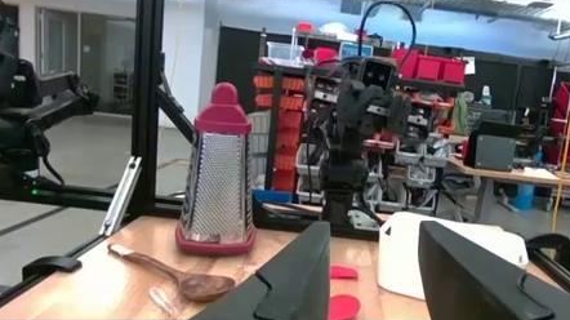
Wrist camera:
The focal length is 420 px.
To reach the red spatula at pixel column 343, row 310 starting at the brownish utensil at pixel column 203, row 287, which would be the wrong way to move in the image, right or left?
Left.

From the camera's view, is the claim 'the brownish utensil at pixel column 203, row 287 is not right of the red spatula at pixel column 343, row 310' mistaken?
No.

